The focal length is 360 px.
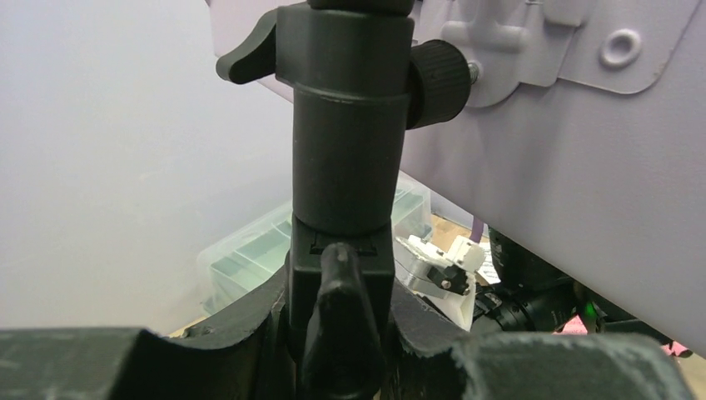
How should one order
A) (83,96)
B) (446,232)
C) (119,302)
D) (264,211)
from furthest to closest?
(446,232) → (264,211) → (119,302) → (83,96)

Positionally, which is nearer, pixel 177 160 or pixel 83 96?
pixel 83 96

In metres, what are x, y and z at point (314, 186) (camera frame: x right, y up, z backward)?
(-0.011, 0.004, -0.090)

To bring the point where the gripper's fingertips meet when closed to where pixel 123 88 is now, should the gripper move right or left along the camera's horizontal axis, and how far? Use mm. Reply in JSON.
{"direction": "left", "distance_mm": 315}

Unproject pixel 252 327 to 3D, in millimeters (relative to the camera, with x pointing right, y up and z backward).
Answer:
(-22, -26, -75)

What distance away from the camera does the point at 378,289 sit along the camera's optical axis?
3.32 inches

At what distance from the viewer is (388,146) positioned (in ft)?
0.286

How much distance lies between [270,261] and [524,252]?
355 millimetres

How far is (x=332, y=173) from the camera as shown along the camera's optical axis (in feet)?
0.286

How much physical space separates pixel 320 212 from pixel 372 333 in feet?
0.110

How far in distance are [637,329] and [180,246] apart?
2.051ft

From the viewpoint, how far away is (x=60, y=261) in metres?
0.504

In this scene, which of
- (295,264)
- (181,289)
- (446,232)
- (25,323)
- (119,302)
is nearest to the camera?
(295,264)

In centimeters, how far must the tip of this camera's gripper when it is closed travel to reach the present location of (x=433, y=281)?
10.8

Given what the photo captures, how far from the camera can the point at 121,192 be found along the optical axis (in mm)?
529

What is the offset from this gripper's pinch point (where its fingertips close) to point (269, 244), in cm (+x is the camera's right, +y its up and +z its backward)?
(-12.7, -4.1, -39.8)

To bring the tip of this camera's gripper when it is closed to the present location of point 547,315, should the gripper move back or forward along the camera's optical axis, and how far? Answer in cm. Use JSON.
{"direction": "forward", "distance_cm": 13.0}

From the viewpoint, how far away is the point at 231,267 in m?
0.516

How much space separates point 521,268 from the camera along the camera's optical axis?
267mm

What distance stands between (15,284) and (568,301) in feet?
2.160

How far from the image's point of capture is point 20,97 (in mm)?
422

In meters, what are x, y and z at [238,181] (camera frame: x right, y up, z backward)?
(-0.218, 0.037, -0.657)

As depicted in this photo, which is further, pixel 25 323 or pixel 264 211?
pixel 264 211

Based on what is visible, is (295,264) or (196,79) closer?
(295,264)

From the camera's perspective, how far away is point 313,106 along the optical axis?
0.081m

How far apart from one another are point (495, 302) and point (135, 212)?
0.531m

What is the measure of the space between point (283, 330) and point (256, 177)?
623mm
